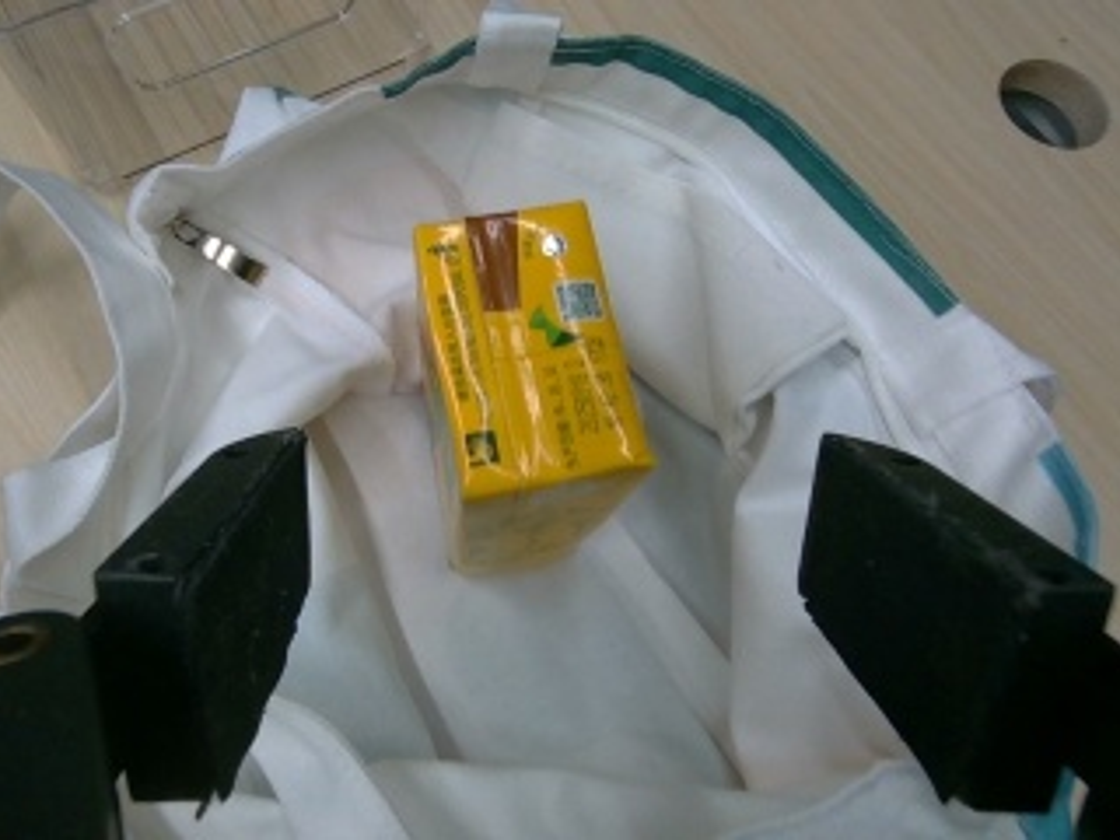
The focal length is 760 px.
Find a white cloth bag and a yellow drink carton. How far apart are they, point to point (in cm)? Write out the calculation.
White cloth bag: at (271, 351), depth: about 24.3 cm
Yellow drink carton: at (530, 372), depth: about 15.7 cm
Offset in the image plane: about 7.8 cm
Depth offset = 24.3 - 15.7 = 8.6 cm
Distance = sqrt(offset in the image plane^2 + depth offset^2) = sqrt(7.8^2 + 8.6^2) = 11.6 cm
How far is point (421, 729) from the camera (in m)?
0.224
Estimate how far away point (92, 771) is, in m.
0.050
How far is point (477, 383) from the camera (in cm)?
15.6
